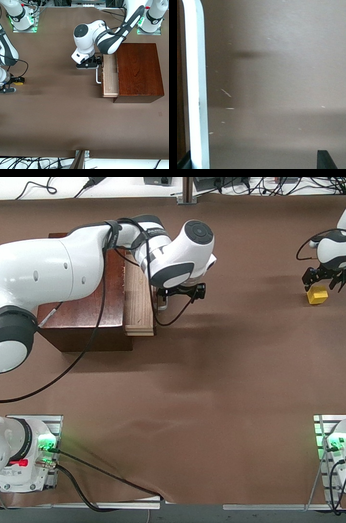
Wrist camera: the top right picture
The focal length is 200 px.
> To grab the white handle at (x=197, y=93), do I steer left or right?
Left
